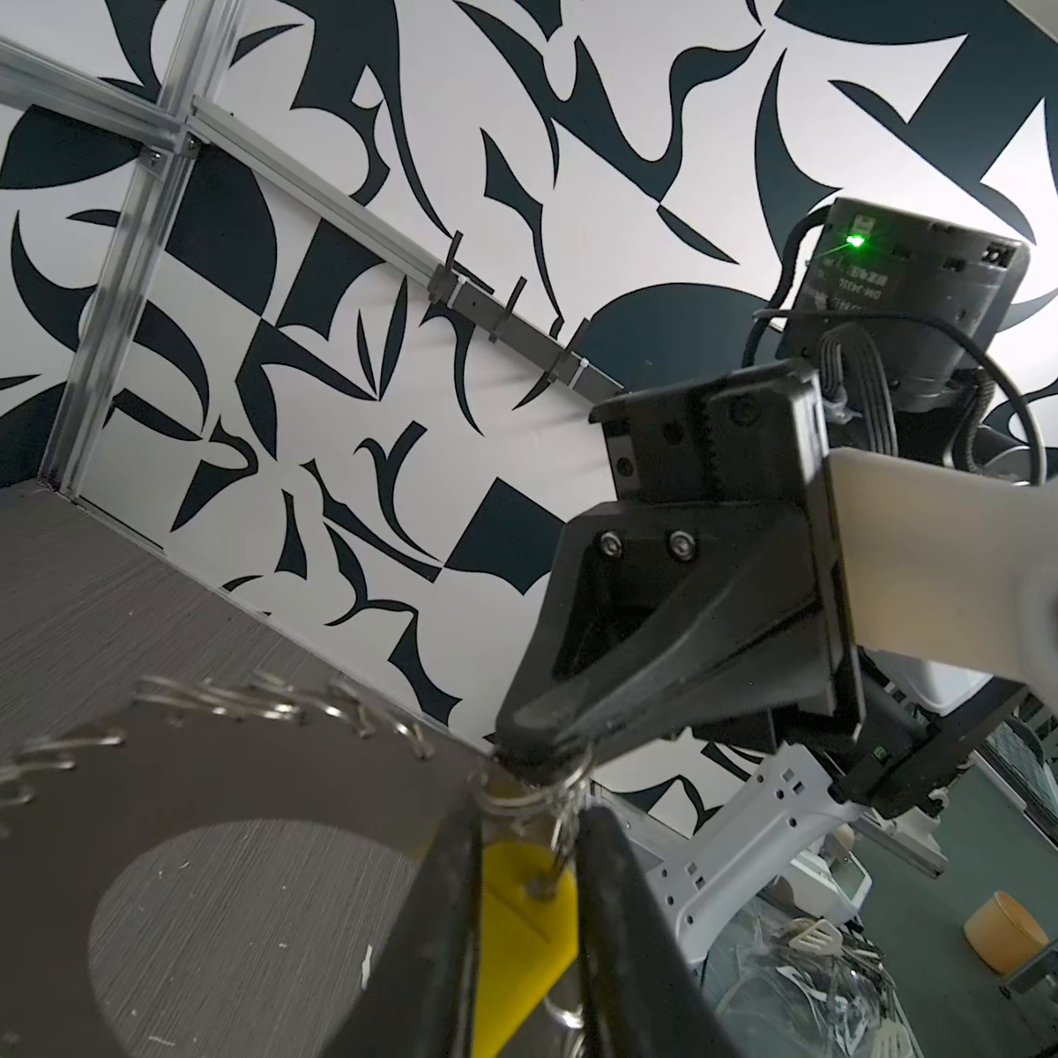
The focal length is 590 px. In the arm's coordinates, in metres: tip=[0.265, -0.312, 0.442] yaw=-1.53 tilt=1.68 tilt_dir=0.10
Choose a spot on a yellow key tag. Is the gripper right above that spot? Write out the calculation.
Yellow key tag: at (529, 931)
Where the gripper would land: (517, 849)
Offset right in the image ≈ 0.009 m
Offset up in the image ≈ -0.001 m
Image right, in the arm's axes = (cos(yaw), sin(yaw)) = (cos(-1.53), sin(-1.53)) = (0.041, -0.999)
Image up, in the arm's axes = (-sin(yaw), cos(yaw)) = (0.999, 0.041)
Move = offset right × image right + offset up × image up = 0.009 × (0.041, -0.999) + (-0.001) × (0.999, 0.041) = (-0.001, -0.009) m
Target = tip + move = (0.265, -0.312) + (-0.001, -0.009) = (0.264, -0.321) m
Distance to move = √((-0.001)² + (-0.009)²) = 0.009 m
Lined up (within 0.02 m)? 0.009 < 0.02, so yes
